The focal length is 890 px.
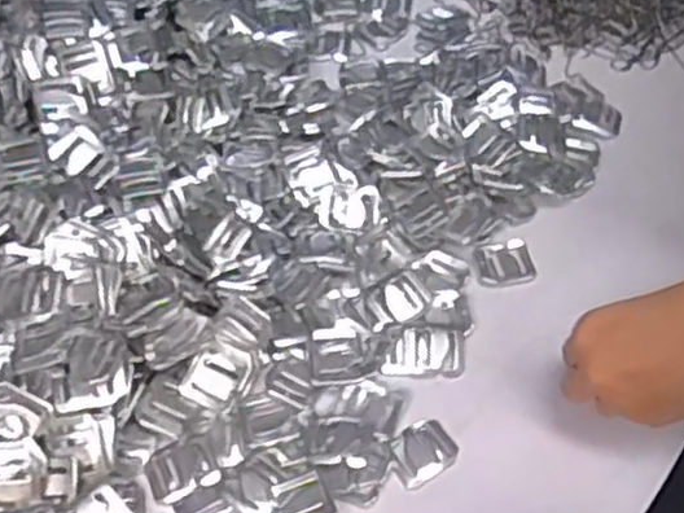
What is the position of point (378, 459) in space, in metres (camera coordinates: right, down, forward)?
(0.021, 0.106, 0.460)

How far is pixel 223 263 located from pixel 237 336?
46mm

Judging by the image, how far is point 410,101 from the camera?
1.947 ft

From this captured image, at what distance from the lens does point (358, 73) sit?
0.643 meters

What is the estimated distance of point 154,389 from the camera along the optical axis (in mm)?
489

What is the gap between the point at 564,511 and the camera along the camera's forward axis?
0.439 m

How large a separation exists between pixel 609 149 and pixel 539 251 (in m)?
0.099

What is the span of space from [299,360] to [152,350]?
0.252 feet

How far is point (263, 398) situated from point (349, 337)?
0.057 metres

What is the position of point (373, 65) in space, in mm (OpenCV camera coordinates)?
(26, -134, 647)

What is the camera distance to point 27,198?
511 mm

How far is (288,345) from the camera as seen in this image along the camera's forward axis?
0.499 m

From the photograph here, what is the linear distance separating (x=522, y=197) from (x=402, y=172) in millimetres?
78

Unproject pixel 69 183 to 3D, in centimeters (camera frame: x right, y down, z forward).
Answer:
(-14.4, -3.8, 51.7)

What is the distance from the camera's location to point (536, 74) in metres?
0.632

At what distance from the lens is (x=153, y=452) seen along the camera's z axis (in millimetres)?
473

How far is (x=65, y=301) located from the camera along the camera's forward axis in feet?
1.569

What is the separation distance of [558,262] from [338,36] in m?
0.244
